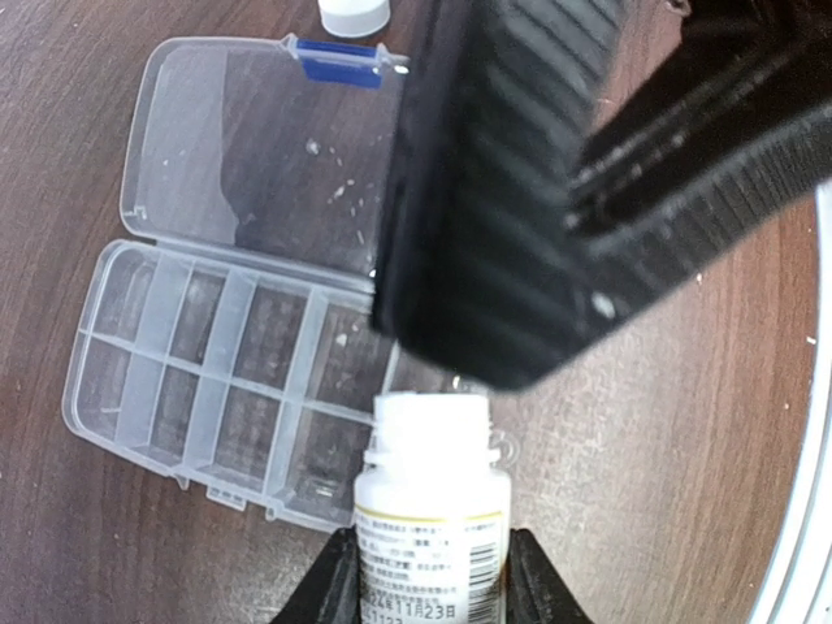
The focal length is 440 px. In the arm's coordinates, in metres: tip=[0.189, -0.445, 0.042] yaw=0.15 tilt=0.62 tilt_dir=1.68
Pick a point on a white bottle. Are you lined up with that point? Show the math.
White bottle: at (432, 493)
Going straight down, the gripper lands at: (432, 552)
Offset right in the image: about -0.001 m
Offset up in the image: about 0.018 m
Image right, in the arm's axes = (cos(yaw), sin(yaw)) = (cos(0.15), sin(0.15)) = (0.989, 0.149)
Image up, in the arm's axes = (-sin(yaw), cos(yaw)) = (-0.149, 0.989)
Move = offset right * image right + offset up * image up = -0.001 * (0.989, 0.149) + 0.018 * (-0.149, 0.989) = (-0.004, 0.018) m
Target = tip + move = (0.189, -0.445) + (-0.004, 0.018) = (0.185, -0.427) m
Distance to move = sqrt((-0.004)^2 + 0.018^2) = 0.018 m
Lined up (within 0.02 m)? 0.018 < 0.02, so yes
